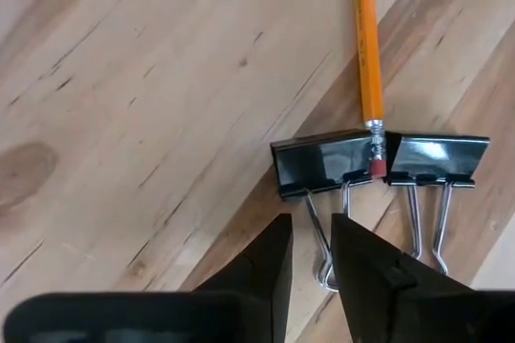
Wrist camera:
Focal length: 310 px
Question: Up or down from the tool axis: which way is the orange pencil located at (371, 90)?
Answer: Up.

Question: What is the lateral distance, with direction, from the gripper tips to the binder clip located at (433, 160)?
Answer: Right by 0.040 metres.

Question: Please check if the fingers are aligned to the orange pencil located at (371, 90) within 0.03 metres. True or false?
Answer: False.

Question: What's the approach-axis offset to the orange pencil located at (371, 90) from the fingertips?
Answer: 0.016 metres.

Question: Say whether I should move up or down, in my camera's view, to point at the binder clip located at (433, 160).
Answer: Up.

